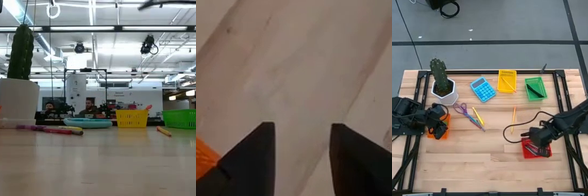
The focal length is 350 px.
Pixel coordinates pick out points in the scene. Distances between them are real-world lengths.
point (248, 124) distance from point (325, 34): 0.11 m
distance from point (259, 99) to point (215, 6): 0.08 m
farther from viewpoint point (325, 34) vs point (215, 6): point (325, 34)
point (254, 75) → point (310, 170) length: 0.10 m
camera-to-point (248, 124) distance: 0.28 m
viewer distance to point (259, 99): 0.28 m
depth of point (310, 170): 0.30 m
